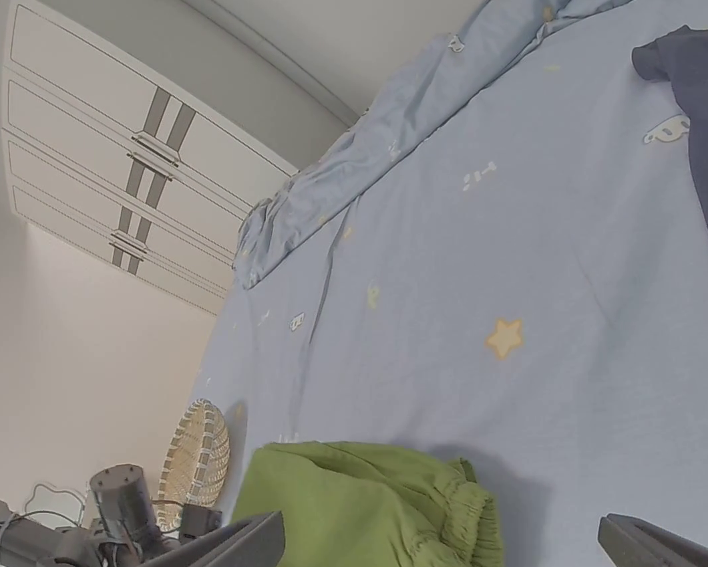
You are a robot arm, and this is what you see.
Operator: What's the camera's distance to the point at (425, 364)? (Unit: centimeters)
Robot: Around 31.6 centimeters
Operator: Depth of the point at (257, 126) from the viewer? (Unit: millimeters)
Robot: Around 1375 millimeters
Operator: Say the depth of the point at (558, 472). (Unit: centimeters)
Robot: Around 16.4 centimeters
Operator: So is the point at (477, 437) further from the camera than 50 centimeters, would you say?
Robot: No
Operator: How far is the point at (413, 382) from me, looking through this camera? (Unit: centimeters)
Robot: Around 31.6 centimeters
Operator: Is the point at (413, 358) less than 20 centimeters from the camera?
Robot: No
